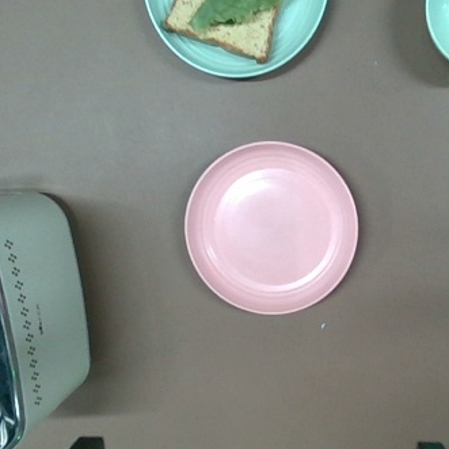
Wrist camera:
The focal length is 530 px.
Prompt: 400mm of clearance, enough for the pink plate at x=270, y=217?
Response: Yes.

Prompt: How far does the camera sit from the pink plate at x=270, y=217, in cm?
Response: 62.0cm.

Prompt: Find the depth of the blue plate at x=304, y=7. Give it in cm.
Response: 56.1cm.

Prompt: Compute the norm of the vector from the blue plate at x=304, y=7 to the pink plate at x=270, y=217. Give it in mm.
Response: 231mm.

